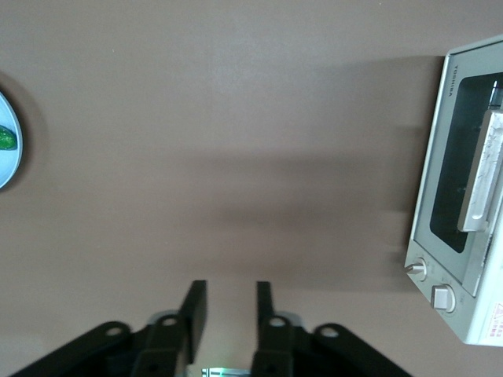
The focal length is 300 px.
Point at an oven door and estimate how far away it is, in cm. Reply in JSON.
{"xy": [449, 184], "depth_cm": 42.8}
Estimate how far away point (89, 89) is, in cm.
49.8
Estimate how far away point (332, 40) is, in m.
0.47
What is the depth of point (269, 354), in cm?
8.2
